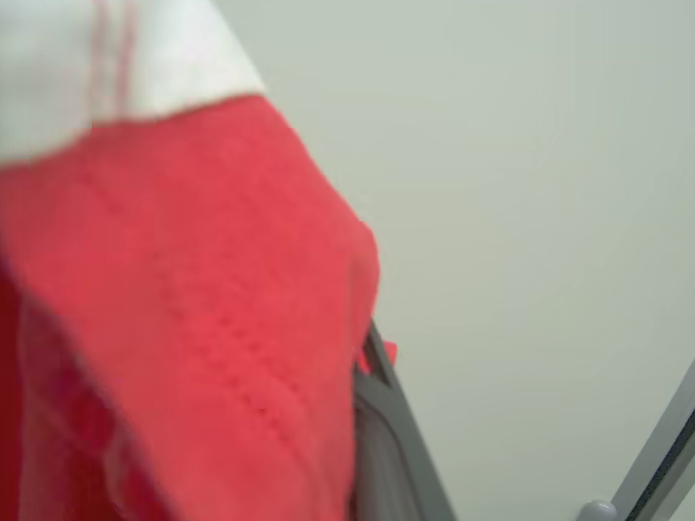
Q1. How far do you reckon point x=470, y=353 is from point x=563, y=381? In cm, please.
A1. Looks like 11.7 centimeters.

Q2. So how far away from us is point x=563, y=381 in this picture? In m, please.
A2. Roughly 0.582 meters from the viewpoint.

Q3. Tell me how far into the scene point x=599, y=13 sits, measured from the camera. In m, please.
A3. Depth: 0.486 meters.

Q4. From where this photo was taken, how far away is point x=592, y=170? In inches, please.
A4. Looks like 20.6 inches.

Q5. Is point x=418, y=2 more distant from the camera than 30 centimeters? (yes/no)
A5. Yes.

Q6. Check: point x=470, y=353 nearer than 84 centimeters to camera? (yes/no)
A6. Yes.

